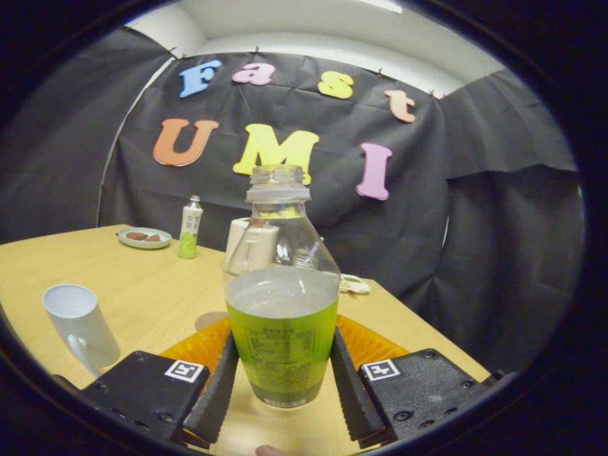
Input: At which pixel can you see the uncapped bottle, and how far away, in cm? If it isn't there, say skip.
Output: [282, 297], 8.9 cm
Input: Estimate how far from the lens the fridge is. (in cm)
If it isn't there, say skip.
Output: skip
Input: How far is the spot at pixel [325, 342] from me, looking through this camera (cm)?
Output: 10.0
